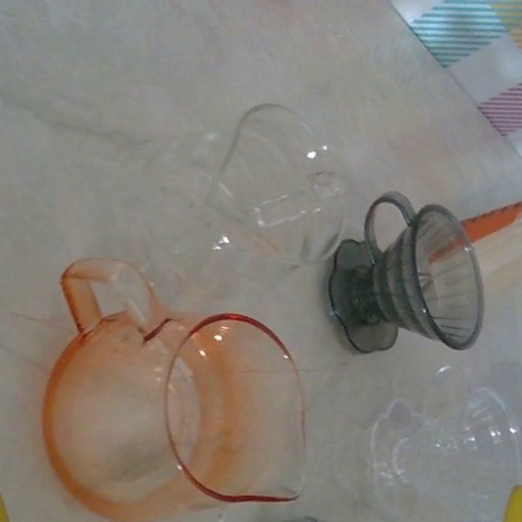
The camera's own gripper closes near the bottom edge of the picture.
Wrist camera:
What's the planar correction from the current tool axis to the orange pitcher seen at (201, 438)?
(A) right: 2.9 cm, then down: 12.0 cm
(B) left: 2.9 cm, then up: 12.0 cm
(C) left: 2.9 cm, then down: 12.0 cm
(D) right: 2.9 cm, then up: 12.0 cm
C
